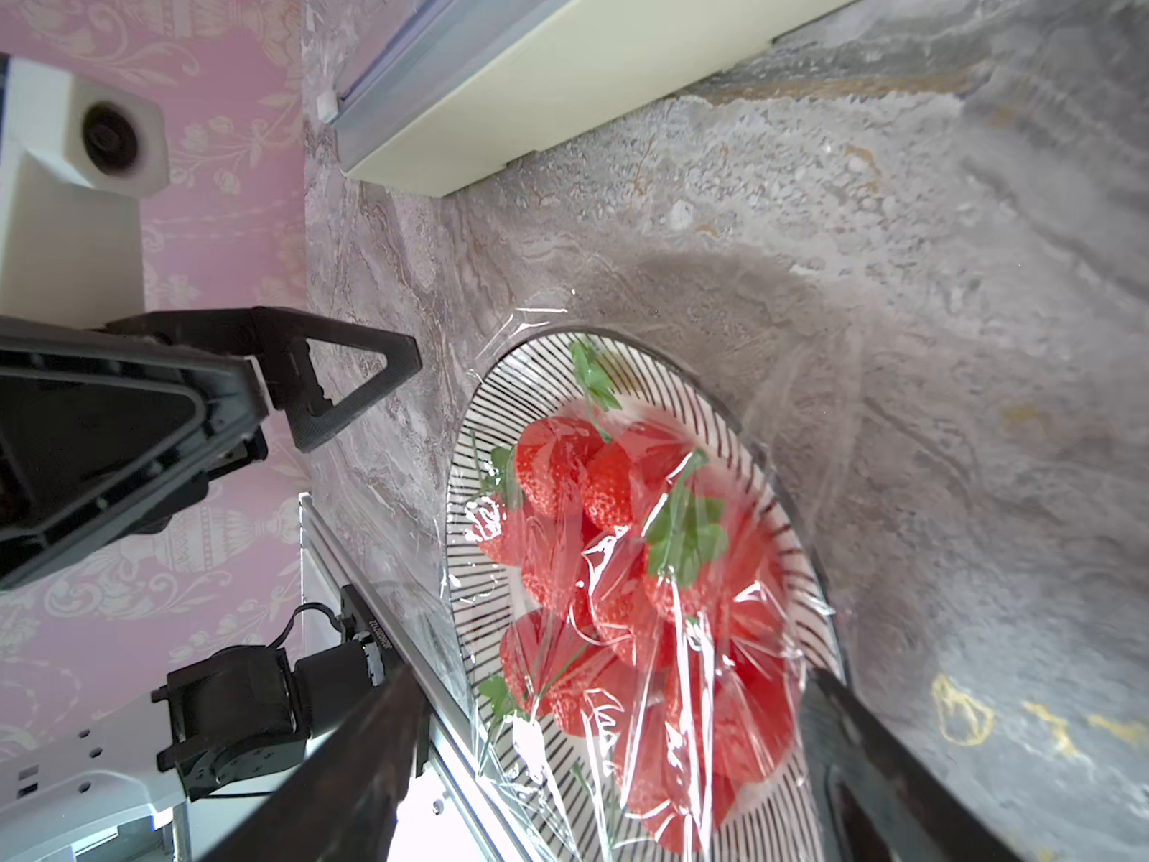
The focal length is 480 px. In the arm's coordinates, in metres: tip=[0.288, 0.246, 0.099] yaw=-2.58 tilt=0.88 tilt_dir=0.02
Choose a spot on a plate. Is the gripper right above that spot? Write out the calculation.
Plate: pixel (510, 389)
Going straight down, the gripper lands at: (735, 620)
Error right in the picture ≈ -0.112 m
Error up in the picture ≈ 0.057 m
Picture right, in the arm's axes = (cos(yaw), sin(yaw)) = (cos(-2.58), sin(-2.58)) = (-0.846, -0.533)
Picture up, in the arm's axes = (-sin(yaw), cos(yaw)) = (0.533, -0.846)
Move = error right × picture right + error up × picture up = -0.112 × (-0.846, -0.533) + 0.057 × (0.533, -0.846) = (0.125, 0.011) m
Goal = tip + move = (0.288, 0.246) + (0.125, 0.011) = (0.413, 0.257) m
Distance to move = √(0.125² + 0.011²) = 0.125 m
Lined up (within 0.02 m)? 0.125 ≥ 0.02, so no
